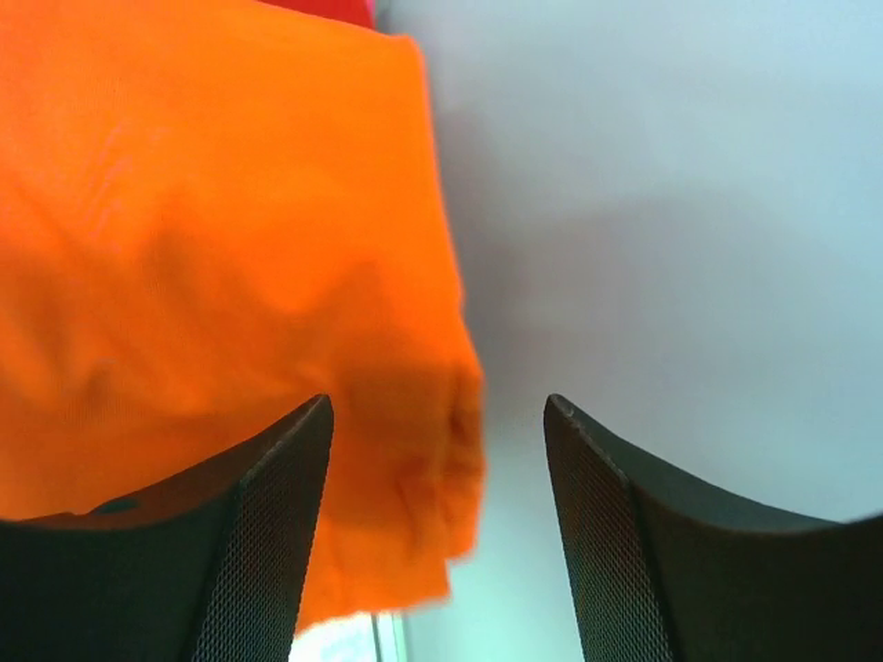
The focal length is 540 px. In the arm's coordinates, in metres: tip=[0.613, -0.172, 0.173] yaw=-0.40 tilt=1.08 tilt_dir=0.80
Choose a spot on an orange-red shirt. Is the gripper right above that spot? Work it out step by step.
Orange-red shirt: pixel (207, 262)
Spot straight below the gripper: (368, 402)
Gap right in the image ≈ -0.052 m
Gap up in the image ≈ 0.042 m
Image right, in the arm's axes = (cos(yaw), sin(yaw)) = (cos(-0.40), sin(-0.40)) = (0.921, -0.389)
Image up, in the arm's axes = (-sin(yaw), cos(yaw)) = (0.389, 0.921)
Move = gap right × image right + gap up × image up = -0.052 × (0.921, -0.389) + 0.042 × (0.389, 0.921) = (-0.032, 0.059) m
Target = tip + move = (0.613, -0.172) + (-0.032, 0.059) = (0.581, -0.113) m
Distance to move = √((-0.032)² + 0.059²) = 0.067 m
Lined up (within 0.02 m)? 0.067 ≥ 0.02, so no
